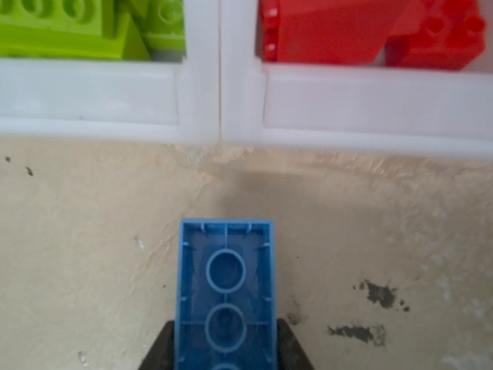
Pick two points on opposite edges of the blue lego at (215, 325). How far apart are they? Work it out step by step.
Real size ≈ 3.1 cm
Opposite edges: (176, 325), (276, 325)
Size in pixels = 276 - 176 = 100 px
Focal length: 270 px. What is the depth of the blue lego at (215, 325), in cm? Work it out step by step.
Distance = focal length · real size / size in pixels = 270 · 3.1 / 100 = 8.4 cm
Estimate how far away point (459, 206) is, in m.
0.124
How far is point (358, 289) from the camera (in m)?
0.120
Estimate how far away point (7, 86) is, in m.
0.099
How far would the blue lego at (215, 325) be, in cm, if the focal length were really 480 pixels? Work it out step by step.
Distance = focal length · real size / size in pixels = 480 · 3.1 / 100 = 14.9 cm
